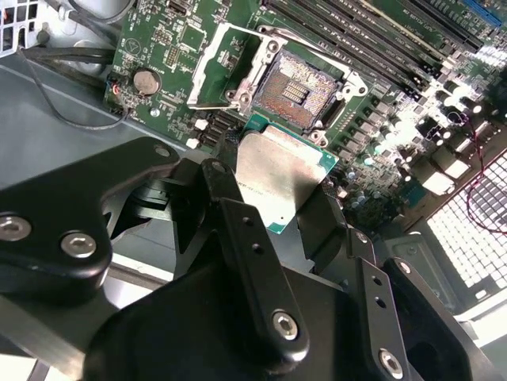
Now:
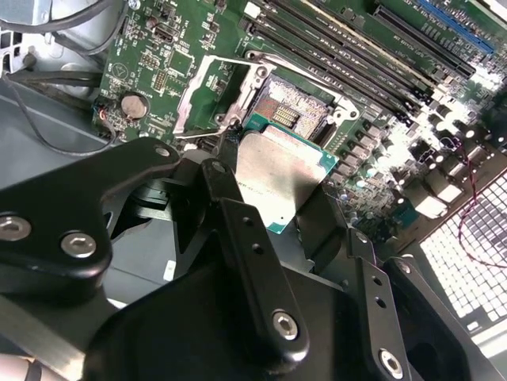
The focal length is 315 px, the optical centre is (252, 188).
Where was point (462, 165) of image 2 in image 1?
[469, 141]
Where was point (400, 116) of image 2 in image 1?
[408, 91]
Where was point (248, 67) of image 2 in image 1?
[259, 41]
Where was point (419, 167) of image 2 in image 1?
[426, 145]
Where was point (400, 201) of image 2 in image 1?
[407, 179]
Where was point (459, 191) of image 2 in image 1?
[466, 167]
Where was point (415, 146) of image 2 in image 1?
[422, 123]
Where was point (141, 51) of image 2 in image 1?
[154, 26]
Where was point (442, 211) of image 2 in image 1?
[449, 187]
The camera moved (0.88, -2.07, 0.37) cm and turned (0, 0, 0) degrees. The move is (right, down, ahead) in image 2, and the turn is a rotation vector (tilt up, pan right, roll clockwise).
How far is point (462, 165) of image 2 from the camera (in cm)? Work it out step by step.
Match in image 1: (469, 141)
Lens distortion: small
Without the rotation = (469, 141) rotated by (0, 0, 0) degrees = (469, 141)
Disparity in y = 141 − 165 = -24 px
Pixels from centre = 141 − 188 = -47 px
Depth = (focal length × move down − pixels from centre × move ahead) ÷ disparity = (315 × (-2.07) − (-47) × 0.37) ÷ (-24) = (-652.05 − (-17.39)) ÷ (-24) = -634.66 ÷ (-24) = 26.4 cm
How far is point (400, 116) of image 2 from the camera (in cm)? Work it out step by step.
Match in image 1: (408, 91)
Lens distortion: small
Without the rotation = (408, 91) rotated by (0, 0, 0) degrees = (408, 91)
Disparity in y = 91 − 116 = -25 px
Pixels from centre = 91 − 188 = -97 px
Depth = (focal length × move down − pixels from centre × move ahead) ÷ disparity = (315 × (-2.07) − (-97) × 0.37) ÷ (-25) = (-652.05 − (-35.89)) ÷ (-25) = -616.16 ÷ (-25) = 24.6 cm
